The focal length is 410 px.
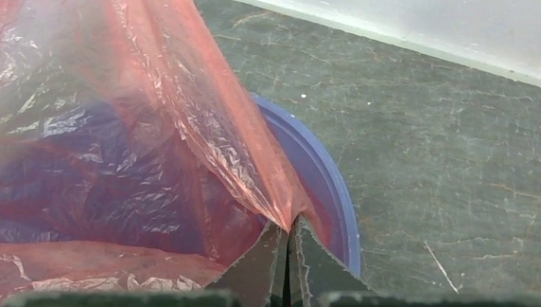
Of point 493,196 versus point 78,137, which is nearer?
point 78,137

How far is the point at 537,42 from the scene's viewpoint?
544 mm

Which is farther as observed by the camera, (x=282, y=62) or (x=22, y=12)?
(x=282, y=62)

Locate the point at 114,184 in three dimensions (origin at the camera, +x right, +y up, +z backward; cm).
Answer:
(-8.0, -1.6, -21.5)

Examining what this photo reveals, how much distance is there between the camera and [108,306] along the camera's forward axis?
0.110 feet

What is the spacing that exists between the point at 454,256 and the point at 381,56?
1.069 feet

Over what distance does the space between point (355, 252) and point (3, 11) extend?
0.694ft

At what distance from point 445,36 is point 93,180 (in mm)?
567

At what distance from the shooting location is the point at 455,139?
53.8cm

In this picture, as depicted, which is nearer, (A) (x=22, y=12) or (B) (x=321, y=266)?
(B) (x=321, y=266)

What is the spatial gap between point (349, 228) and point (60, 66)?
171 mm

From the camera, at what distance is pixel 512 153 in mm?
514

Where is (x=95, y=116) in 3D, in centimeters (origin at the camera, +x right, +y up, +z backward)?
(-9.1, 1.9, -22.0)

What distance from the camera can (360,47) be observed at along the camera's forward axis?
65.2 cm

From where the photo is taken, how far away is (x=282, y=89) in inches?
24.81

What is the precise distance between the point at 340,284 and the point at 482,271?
1.452ft

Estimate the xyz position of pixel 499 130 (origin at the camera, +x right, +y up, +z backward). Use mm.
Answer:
(310, 31, -535)

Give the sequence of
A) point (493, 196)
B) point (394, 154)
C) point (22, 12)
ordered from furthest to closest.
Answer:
point (394, 154) → point (493, 196) → point (22, 12)

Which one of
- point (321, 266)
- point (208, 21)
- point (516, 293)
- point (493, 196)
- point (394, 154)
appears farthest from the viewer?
point (208, 21)

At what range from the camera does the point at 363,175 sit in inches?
20.92

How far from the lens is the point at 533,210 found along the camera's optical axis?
0.47 meters

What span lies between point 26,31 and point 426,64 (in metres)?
0.54

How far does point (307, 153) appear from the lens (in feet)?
0.81
